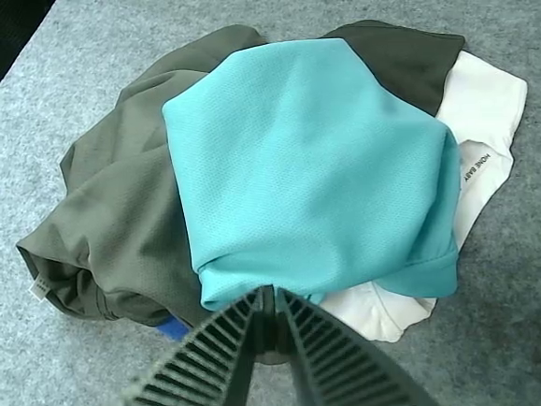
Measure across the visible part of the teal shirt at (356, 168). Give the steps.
Real size: about 15.5 cm
Opposite edges: (177, 179), (458, 163)
Apparent size = sqrt((458 - 177)^2 + (179 - 163)^2) = 281 px
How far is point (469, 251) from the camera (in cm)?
28.2
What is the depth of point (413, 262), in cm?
24.0
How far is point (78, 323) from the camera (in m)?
0.311
